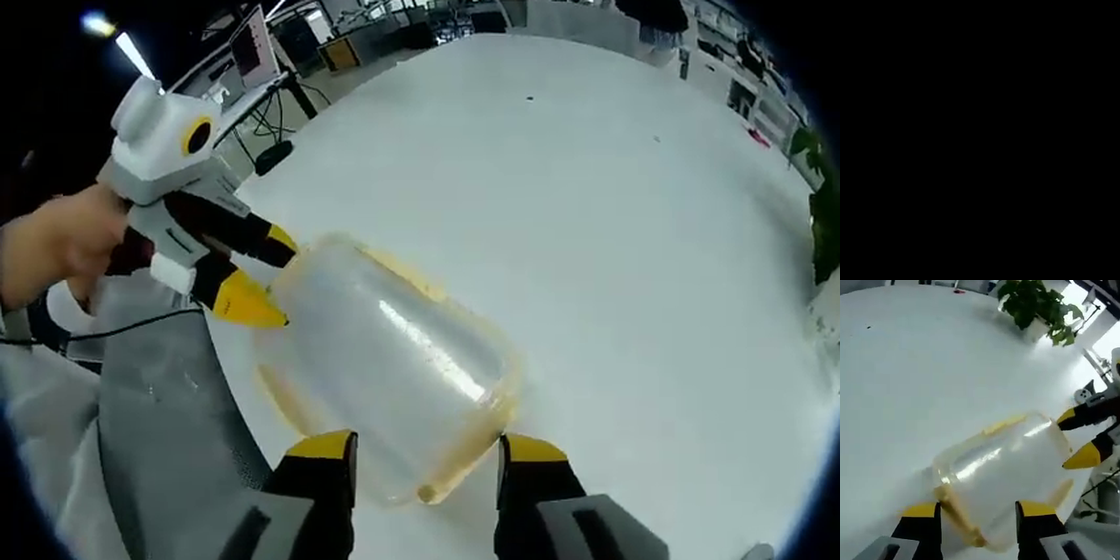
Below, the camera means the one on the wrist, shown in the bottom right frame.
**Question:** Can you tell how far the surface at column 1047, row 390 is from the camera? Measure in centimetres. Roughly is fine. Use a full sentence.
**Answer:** Seen from the camera, the surface at column 1047, row 390 lies at a depth of 40 cm.

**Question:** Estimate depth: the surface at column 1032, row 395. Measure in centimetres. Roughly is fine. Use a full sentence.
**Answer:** Measured from the camera, the surface at column 1032, row 395 is 35 cm away.

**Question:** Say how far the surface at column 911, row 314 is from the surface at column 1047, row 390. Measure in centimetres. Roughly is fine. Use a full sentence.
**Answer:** The surface at column 911, row 314 and the surface at column 1047, row 390 are 46 cm apart.

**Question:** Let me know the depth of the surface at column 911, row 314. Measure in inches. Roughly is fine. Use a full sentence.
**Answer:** The range from the camera to the surface at column 911, row 314 is 14 in.

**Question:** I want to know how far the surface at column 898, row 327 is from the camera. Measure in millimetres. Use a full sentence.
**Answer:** The surface at column 898, row 327 has a depth from the camera of 288 mm.

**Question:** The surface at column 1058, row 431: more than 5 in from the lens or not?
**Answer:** yes

